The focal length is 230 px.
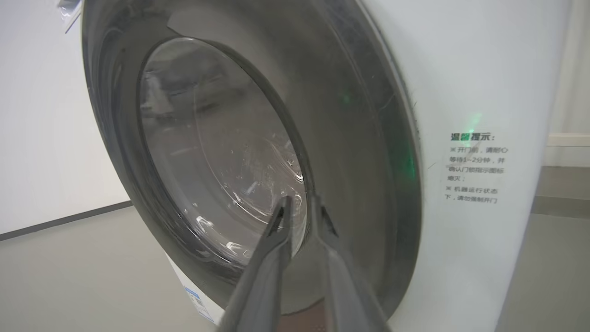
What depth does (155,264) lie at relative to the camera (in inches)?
33.87

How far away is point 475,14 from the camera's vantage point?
10.9cm

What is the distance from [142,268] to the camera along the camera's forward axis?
2.790 ft

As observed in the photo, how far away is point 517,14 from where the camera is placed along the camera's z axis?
101 millimetres

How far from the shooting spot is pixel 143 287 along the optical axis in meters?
0.783

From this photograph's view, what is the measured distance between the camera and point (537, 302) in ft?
1.432

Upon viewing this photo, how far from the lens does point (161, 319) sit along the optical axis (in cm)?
67.2
